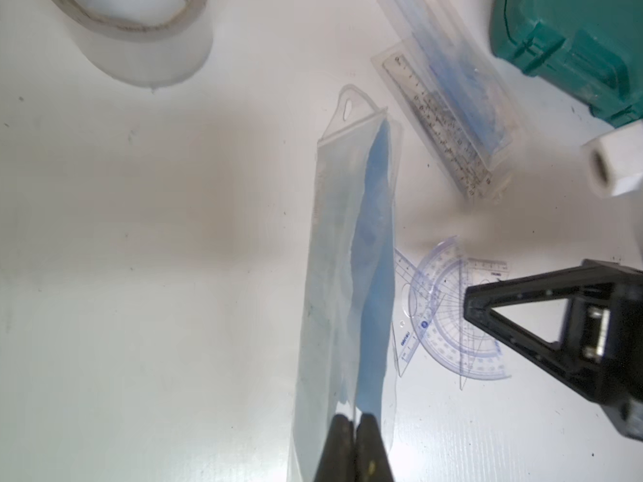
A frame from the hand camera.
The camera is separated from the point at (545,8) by 31 centimeters.
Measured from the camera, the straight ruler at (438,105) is 33 centimeters away.
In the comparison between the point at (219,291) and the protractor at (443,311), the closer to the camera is the point at (219,291).
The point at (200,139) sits 26 centimeters from the camera.
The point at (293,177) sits 28 centimeters from the camera.
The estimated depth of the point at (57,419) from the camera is 21 centimeters.
